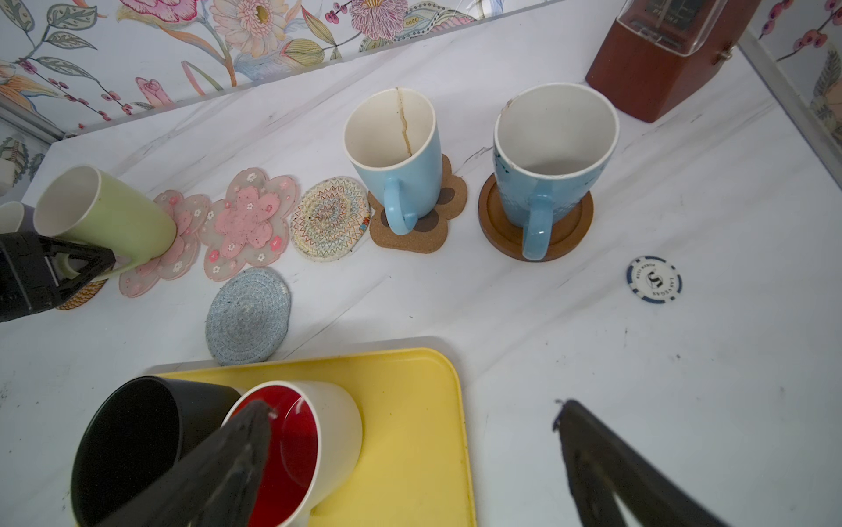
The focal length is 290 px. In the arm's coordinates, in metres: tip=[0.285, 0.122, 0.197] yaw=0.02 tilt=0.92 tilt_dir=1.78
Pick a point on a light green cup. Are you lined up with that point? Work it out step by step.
Light green cup: at (114, 219)
Spot straight below the gripper: (456, 402)
Error right in the picture ≈ -0.365 m
Error up in the picture ≈ 0.174 m
Picture right, in the arm's axes = (cos(yaw), sin(yaw)) = (cos(0.02), sin(0.02)) = (1.000, 0.020)
Picture up, in the arm's axes = (-sin(yaw), cos(yaw)) = (-0.020, 1.000)
Move = error right * picture right + error up * picture up = -0.365 * (1.000, 0.020) + 0.174 * (-0.020, 1.000) = (-0.368, 0.167) m
Target = tip + move = (0.285, 0.122) + (-0.368, 0.167) = (-0.083, 0.289) m
Length of the move = sqrt((-0.368)^2 + 0.167^2) = 0.404 m
Lined up (within 0.02 m)? 0.404 >= 0.02, so no
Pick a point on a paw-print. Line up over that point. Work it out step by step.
Paw-print: at (449, 215)
Spot straight below the gripper: (456, 402)
Error right in the picture ≈ 0.004 m
Error up in the picture ≈ 0.173 m
Picture right, in the arm's axes = (cos(yaw), sin(yaw)) = (cos(0.02), sin(0.02)) = (1.000, 0.020)
Picture up, in the arm's axes = (-sin(yaw), cos(yaw)) = (-0.020, 1.000)
Move = error right * picture right + error up * picture up = 0.004 * (1.000, 0.020) + 0.173 * (-0.020, 1.000) = (0.001, 0.173) m
Target = tip + move = (0.285, 0.122) + (0.001, 0.173) = (0.286, 0.295) m
Length of the move = sqrt(0.001^2 + 0.173^2) = 0.173 m
Lined up to begin with (within 0.02 m)? 0.173 >= 0.02, so no
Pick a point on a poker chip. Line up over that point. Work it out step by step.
Poker chip: at (654, 279)
Spot straight below the gripper: (456, 402)
Error right in the picture ≈ 0.179 m
Error up in the picture ≈ 0.090 m
Picture right, in the arm's axes = (cos(yaw), sin(yaw)) = (cos(0.02), sin(0.02)) = (1.000, 0.020)
Picture up, in the arm's axes = (-sin(yaw), cos(yaw)) = (-0.020, 1.000)
Move = error right * picture right + error up * picture up = 0.179 * (1.000, 0.020) + 0.090 * (-0.020, 1.000) = (0.177, 0.094) m
Target = tip + move = (0.285, 0.122) + (0.177, 0.094) = (0.462, 0.216) m
Length of the move = sqrt(0.177^2 + 0.094^2) = 0.200 m
Lined up to begin with (within 0.02 m)? 0.200 >= 0.02, so no
